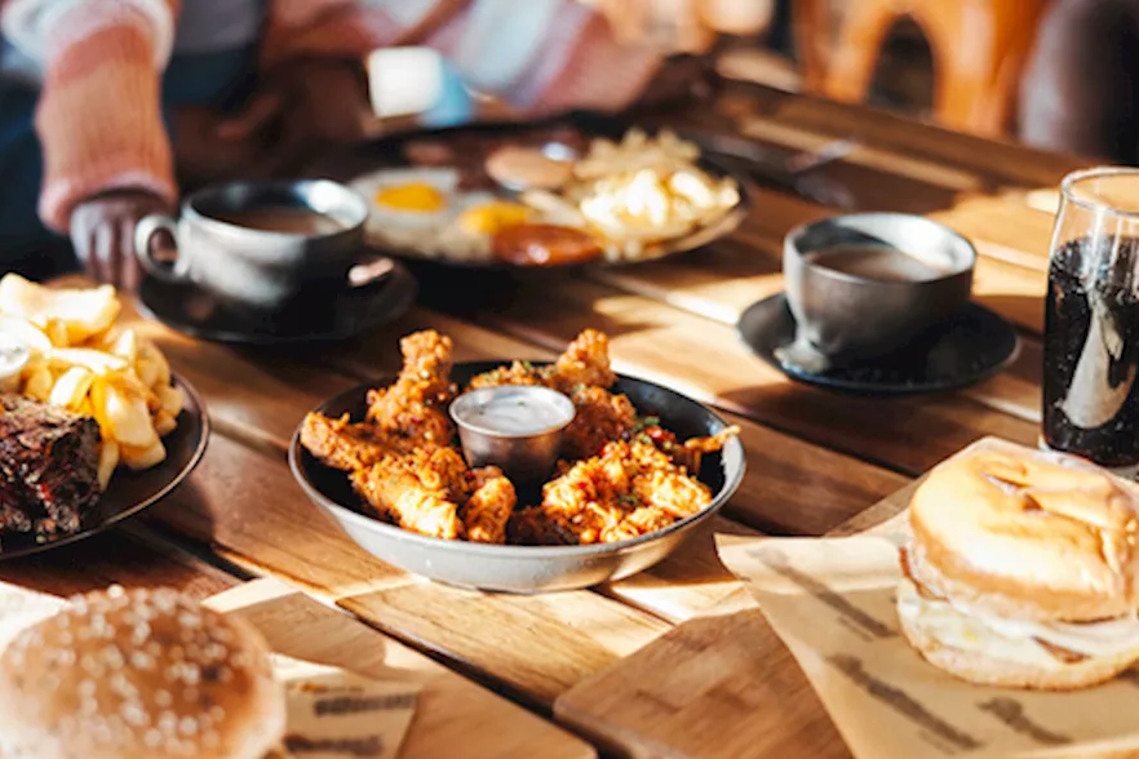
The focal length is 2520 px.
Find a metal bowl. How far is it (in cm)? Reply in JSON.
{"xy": [523, 559], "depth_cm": 104.8}
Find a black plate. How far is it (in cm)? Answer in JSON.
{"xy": [114, 507], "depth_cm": 112.6}
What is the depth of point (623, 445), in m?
1.121
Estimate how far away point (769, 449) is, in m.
1.233
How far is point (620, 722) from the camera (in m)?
0.980
